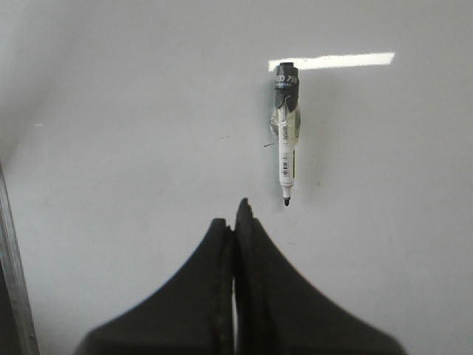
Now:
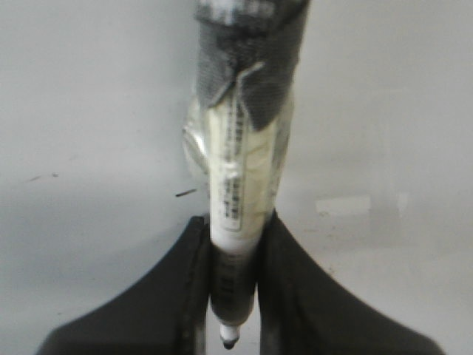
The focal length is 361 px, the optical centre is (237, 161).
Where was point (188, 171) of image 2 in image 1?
[268, 136]
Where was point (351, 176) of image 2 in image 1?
[323, 139]
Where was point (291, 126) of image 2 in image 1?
[301, 120]
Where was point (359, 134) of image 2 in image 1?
[324, 124]
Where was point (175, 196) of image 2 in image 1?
[263, 146]
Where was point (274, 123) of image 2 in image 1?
[294, 111]
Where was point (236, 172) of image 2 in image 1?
[285, 124]
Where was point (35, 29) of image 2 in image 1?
[232, 91]
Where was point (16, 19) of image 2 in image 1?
[228, 88]
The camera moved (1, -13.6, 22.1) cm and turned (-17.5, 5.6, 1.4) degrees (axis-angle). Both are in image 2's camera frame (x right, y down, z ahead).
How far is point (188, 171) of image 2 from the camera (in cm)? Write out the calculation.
Same point in image 1: (268, 136)
Lens distortion: small
With the camera's turn undone = (268, 136) rotated by (17.5, -5.6, -1.4) degrees = (231, 19)
Disparity in y = 19 − 171 = -152 px
Pixels from centre = 19 − 161 = -142 px
Depth = (focal length × move down − pixels from centre × move ahead) ÷ disparity = (361 × (-13.6) − (-142) × 22.1) ÷ (-152) = (-4909.6 − (-3138.2)) ÷ (-152) = -1771.4 ÷ (-152) = 11.7 cm
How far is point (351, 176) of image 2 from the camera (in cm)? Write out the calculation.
Same point in image 1: (323, 139)
Lens distortion: small
With the camera's turn undone = (323, 139) rotated by (17.5, -5.6, -1.4) degrees = (289, 22)
Disparity in y = 22 − 176 = -154 px
Pixels from centre = 22 − 161 = -139 px
Depth = (focal length × move down − pixels from centre × move ahead) ÷ disparity = (361 × (-13.6) − (-139) × 22.1) ÷ (-154) = (-4909.6 − (-3071.9)) ÷ (-154) = -1837.7 ÷ (-154) = 11.9 cm
